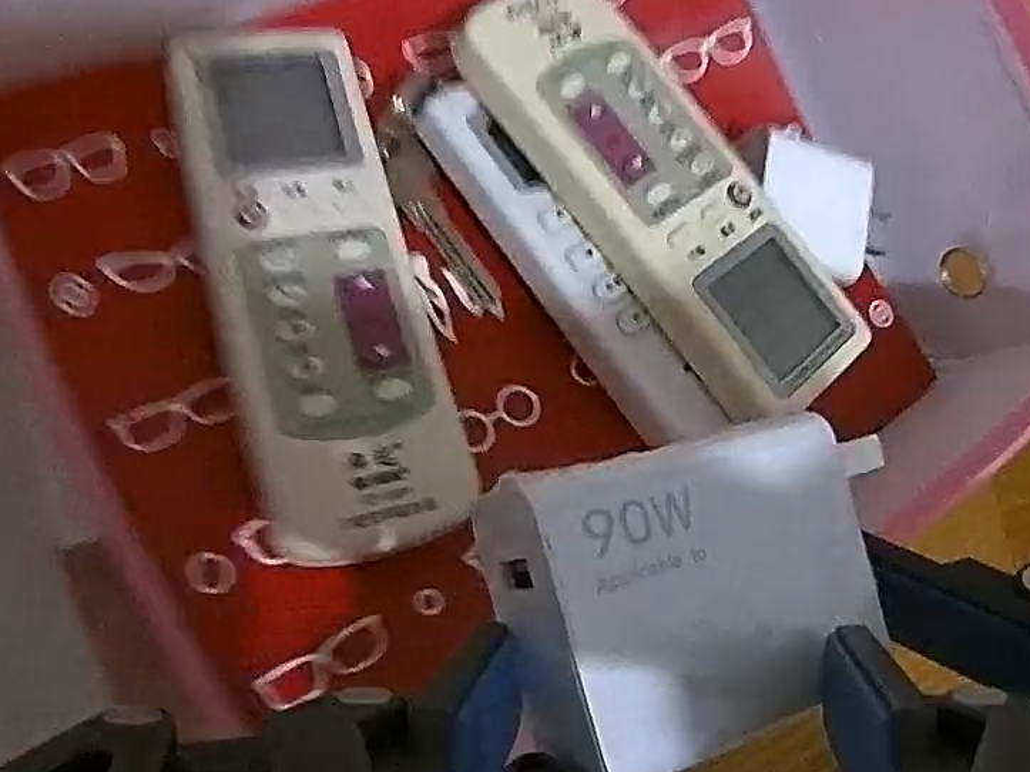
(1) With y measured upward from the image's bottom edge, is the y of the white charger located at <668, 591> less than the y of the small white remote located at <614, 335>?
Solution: yes
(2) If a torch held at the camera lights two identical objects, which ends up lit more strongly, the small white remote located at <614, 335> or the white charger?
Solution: the white charger
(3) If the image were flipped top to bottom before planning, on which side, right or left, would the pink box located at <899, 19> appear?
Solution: right
